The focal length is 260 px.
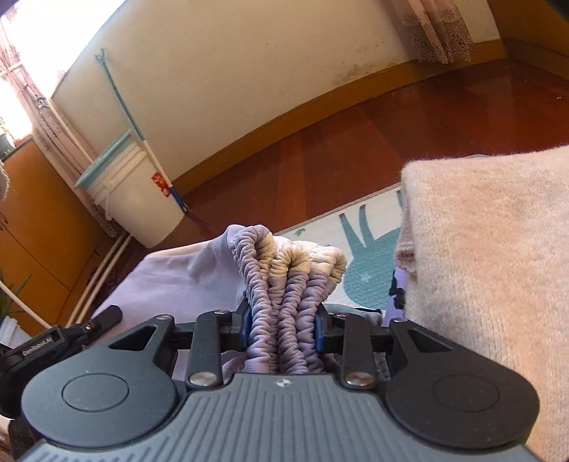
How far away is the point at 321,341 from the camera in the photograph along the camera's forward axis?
0.316 ft

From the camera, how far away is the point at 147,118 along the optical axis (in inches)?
40.20

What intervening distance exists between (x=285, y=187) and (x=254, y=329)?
0.82 m

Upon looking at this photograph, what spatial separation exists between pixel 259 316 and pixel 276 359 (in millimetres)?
20

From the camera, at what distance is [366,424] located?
0.134 feet

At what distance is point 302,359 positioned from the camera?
3.92 inches

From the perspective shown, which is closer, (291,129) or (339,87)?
(339,87)

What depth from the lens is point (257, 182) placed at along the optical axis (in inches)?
39.96

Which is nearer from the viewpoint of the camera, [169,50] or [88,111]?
[169,50]

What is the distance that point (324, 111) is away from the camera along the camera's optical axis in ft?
3.19

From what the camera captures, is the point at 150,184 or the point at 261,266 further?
the point at 150,184

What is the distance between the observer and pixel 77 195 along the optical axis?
116.5 cm

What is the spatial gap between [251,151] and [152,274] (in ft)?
3.17

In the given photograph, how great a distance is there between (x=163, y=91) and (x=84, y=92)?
0.51m

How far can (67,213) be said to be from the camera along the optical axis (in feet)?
3.69

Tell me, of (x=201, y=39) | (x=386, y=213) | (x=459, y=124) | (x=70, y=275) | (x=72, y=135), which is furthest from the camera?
(x=70, y=275)

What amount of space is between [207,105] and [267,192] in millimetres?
479

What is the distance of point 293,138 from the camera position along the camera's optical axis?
3.460ft

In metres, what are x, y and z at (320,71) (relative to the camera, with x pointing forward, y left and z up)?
(0.860, -0.149, 0.649)

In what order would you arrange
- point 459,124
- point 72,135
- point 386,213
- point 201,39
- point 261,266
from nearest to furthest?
point 261,266 < point 386,213 < point 459,124 < point 201,39 < point 72,135

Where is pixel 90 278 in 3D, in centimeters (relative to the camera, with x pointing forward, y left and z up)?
(119.3, 107.1, -21.1)

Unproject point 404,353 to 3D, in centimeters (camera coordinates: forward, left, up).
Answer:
(6.5, -3.5, -3.2)

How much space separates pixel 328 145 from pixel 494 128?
1.994ft
